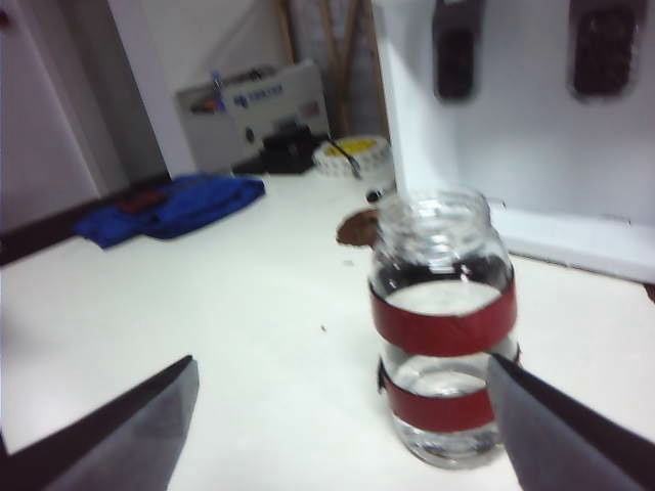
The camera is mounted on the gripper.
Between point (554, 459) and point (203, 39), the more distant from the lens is point (203, 39).
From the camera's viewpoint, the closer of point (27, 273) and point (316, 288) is point (316, 288).
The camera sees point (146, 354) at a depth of 0.37 metres.
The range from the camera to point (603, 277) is 0.34 metres.
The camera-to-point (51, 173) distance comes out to 3.64 metres.
